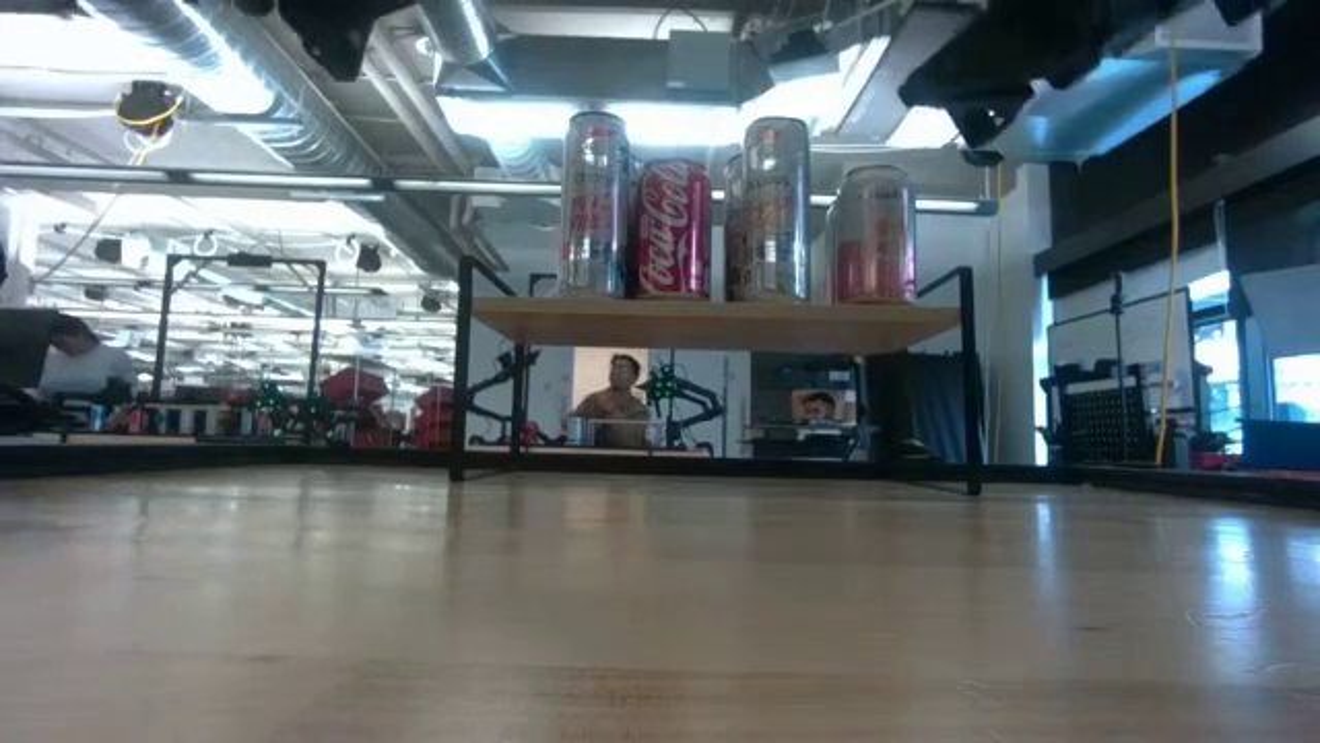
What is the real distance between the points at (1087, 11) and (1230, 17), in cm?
14.2
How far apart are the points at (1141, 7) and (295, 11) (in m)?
0.456
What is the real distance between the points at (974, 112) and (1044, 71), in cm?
10.5
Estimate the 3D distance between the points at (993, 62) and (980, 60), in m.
0.006
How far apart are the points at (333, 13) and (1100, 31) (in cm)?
40.3
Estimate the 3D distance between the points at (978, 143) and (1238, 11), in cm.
14.4
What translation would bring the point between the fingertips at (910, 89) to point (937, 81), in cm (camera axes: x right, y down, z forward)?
1.0, -0.1, -0.8
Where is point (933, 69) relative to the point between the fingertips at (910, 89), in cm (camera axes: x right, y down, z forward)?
0.9, -0.7, -0.8
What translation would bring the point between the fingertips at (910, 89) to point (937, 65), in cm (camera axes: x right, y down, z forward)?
1.0, -0.9, -0.8
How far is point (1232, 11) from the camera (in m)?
0.380
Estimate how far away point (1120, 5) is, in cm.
33.4
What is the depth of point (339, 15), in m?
0.376
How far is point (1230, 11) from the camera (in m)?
0.381
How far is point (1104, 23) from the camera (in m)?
0.326
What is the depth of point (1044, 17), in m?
0.330
